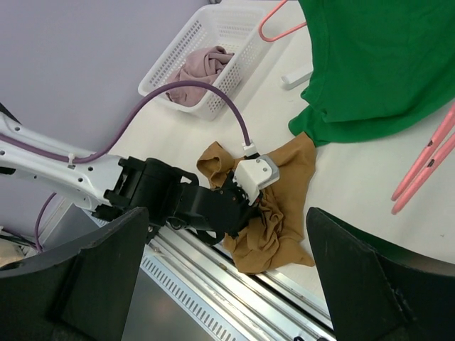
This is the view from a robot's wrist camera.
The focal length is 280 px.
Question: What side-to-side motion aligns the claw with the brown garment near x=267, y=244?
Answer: right by 6.8 cm

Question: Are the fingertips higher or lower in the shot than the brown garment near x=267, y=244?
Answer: higher

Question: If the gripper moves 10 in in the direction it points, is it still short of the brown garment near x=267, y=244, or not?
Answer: no

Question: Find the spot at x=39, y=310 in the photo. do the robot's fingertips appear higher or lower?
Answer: higher

